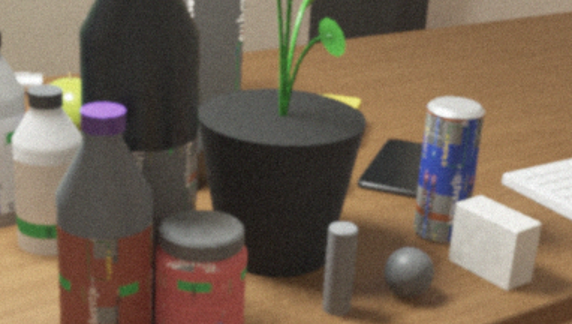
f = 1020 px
As far as I can tell, the cylinder at x=340, y=269 is 82.7 centimeters from the camera.
As far as I can tell, the phone at x=394, y=168 is 113.5 centimeters from the camera.
As far as I can tell, the box at x=494, y=242 is 90.3 centimeters from the camera.
As far as I can tell, the point at x=237, y=56 is 119.6 centimeters from the camera.
